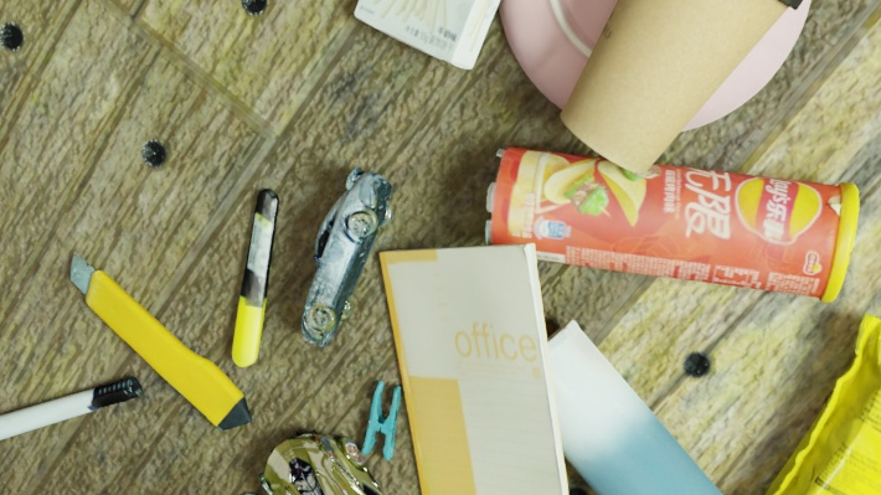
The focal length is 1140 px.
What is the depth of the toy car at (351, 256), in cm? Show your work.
Edge pixels: (380, 173), (304, 339)
Actual size parallel to the image plane ~ 11.9 cm
Size in pixels = sqrt((380 - 304)**2 + (339 - 173)**2) = 183 px
Depth = focal length * actual size / size in pixels = 1140 * 11.9 / 183 = 74.1 cm
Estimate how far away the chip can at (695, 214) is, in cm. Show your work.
Edge pixels: (485, 203), (853, 245)
Actual size parallel to the image plane ~ 22.7 cm
Size in pixels = sqrt((853 - 485)**2 + (245 - 203)**2) = 370 px
Depth = focal length * actual size / size in pixels = 1140 * 22.7 / 370 = 69.9 cm
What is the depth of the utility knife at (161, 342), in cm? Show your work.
Edge pixels: (70, 260), (249, 423)
Actual size parallel to the image plane ~ 17.1 cm
Size in pixels = sqrt((249 - 70)**2 + (423 - 260)**2) = 242 px
Depth = focal length * actual size / size in pixels = 1140 * 17.1 / 242 = 80.6 cm
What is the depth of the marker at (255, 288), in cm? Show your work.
Edge pixels: (268, 188), (243, 367)
Actual size parallel to the image plane ~ 12.5 cm
Size in pixels = sqrt((268 - 243)**2 + (367 - 188)**2) = 181 px
Depth = focal length * actual size / size in pixels = 1140 * 12.5 / 181 = 78.7 cm
